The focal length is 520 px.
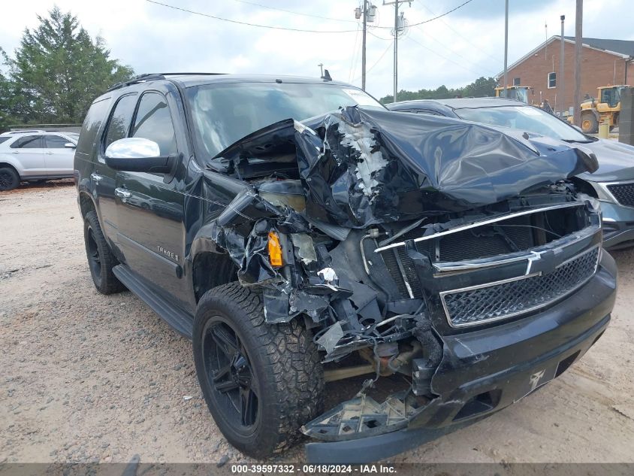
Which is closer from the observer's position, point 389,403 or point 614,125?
point 389,403

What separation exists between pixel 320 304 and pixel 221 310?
0.60 meters

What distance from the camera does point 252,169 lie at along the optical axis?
9.68 ft

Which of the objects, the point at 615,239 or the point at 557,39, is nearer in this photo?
the point at 615,239

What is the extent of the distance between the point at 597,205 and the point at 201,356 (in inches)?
91.4

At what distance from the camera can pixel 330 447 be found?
210 centimetres

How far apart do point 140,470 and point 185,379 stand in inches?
35.8

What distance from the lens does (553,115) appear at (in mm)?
6958

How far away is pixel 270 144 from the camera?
9.06 feet

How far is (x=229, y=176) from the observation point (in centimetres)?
283

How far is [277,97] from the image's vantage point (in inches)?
147

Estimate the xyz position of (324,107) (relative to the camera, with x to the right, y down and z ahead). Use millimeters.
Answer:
(54, -984, 3879)

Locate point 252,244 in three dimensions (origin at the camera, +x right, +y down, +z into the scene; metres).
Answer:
(-0.29, 0.03, 2.34)

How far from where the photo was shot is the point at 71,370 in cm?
382

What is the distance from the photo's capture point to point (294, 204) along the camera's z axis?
2.51 meters

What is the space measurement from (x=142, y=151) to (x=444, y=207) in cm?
188

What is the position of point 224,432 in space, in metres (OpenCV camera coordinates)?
(-0.48, 1.01, 2.68)

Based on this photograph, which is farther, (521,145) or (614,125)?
(614,125)

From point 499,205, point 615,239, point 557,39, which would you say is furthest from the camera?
point 557,39

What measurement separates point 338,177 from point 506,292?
35.1 inches

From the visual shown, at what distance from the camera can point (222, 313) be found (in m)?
2.51

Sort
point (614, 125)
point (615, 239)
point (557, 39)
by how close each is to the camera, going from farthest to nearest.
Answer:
1. point (557, 39)
2. point (614, 125)
3. point (615, 239)

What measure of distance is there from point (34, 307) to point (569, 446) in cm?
491
